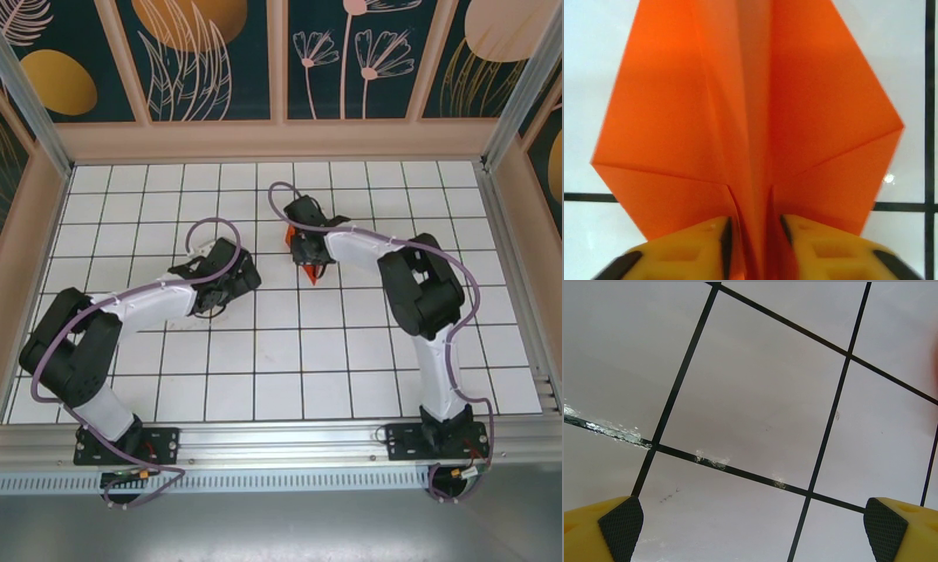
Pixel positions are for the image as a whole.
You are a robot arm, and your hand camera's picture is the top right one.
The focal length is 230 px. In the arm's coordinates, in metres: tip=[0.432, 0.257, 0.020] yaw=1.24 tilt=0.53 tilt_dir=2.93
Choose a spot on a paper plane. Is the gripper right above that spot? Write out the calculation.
Paper plane: pixel (751, 117)
Spot straight below the gripper: (756, 227)
Offset right in the picture ~ 0.000 m
Offset up in the picture ~ 0.043 m
Picture right, in the arm's axes = (cos(yaw), sin(yaw)) = (cos(1.24), sin(1.24)) = (0.325, 0.946)
Picture up, in the arm's axes = (-sin(yaw), cos(yaw)) = (-0.946, 0.325)
Move = offset right * picture right + offset up * picture up = 0.000 * (0.325, 0.946) + 0.043 * (-0.946, 0.325) = (-0.041, 0.014) m
Target = tip + move = (0.432, 0.257) + (-0.041, 0.014) = (0.391, 0.271) m
Distance to move = sqrt((-0.041)**2 + 0.014**2) = 0.043 m
Lined up (within 0.02 m)? 0.043 >= 0.02, so no
